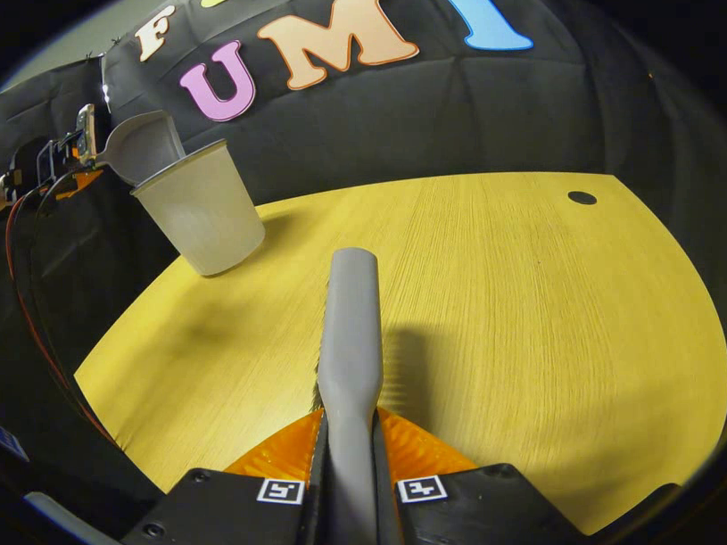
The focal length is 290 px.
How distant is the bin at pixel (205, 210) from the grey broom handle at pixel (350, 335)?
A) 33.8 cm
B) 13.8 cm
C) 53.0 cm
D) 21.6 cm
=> A
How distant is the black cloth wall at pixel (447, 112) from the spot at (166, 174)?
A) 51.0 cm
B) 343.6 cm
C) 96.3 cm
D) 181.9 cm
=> A
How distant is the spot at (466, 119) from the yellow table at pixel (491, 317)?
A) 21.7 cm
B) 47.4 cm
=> B
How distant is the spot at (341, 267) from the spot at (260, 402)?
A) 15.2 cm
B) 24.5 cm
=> A
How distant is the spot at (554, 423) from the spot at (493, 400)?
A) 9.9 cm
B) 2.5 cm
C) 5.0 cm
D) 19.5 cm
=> C
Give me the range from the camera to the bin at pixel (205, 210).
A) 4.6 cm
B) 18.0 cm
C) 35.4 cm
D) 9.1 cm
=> C
